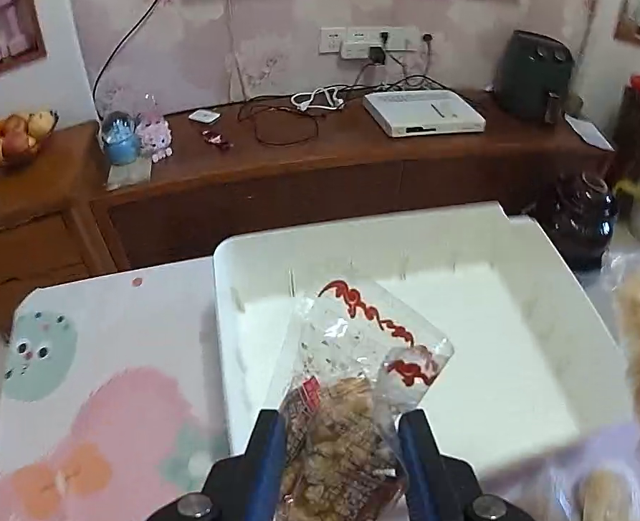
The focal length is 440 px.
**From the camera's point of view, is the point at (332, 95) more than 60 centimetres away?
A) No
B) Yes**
B

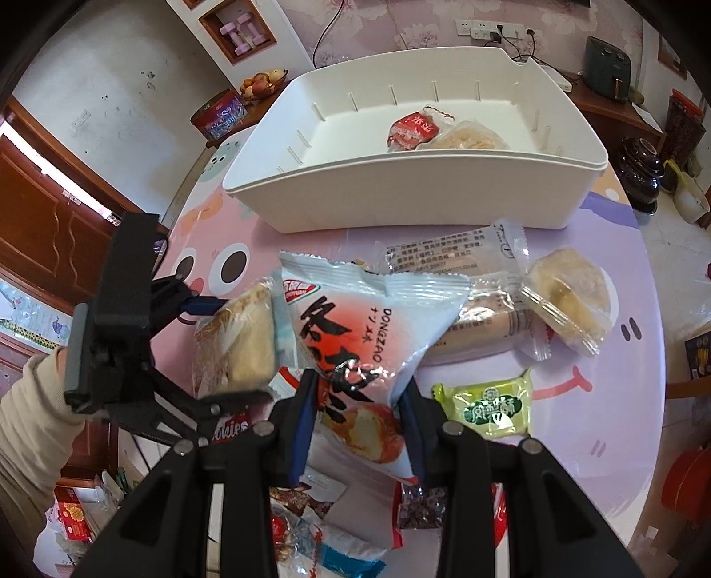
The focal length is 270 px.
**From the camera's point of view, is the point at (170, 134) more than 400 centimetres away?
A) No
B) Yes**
A

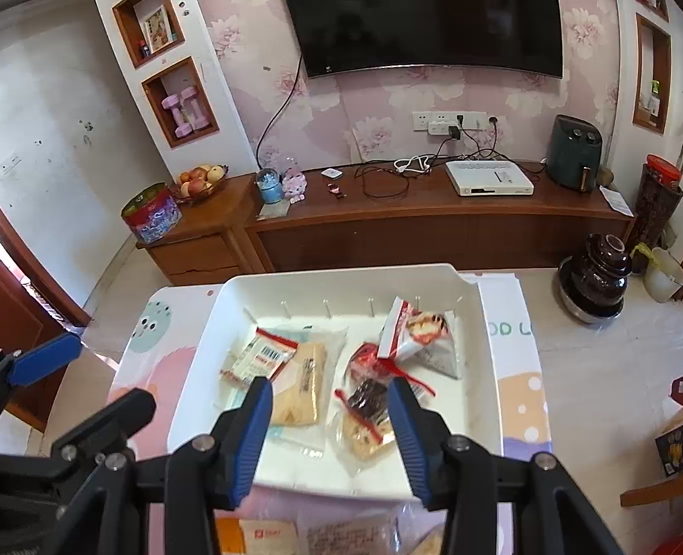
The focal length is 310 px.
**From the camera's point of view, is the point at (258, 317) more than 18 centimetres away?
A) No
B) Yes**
B

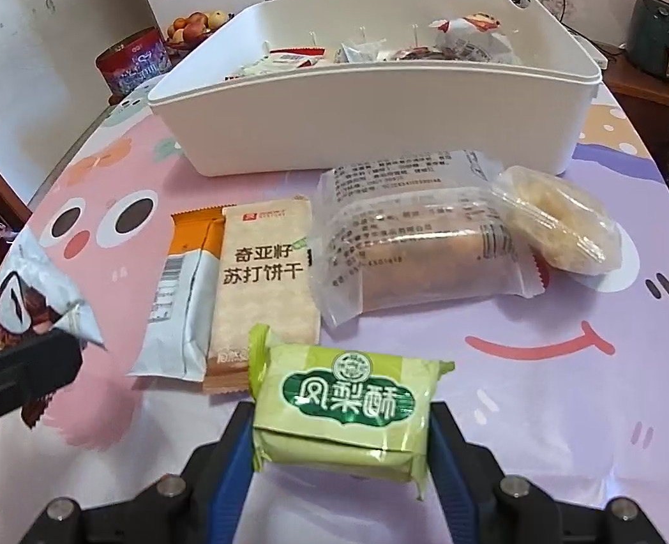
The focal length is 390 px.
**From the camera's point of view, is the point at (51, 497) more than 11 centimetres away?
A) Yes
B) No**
A

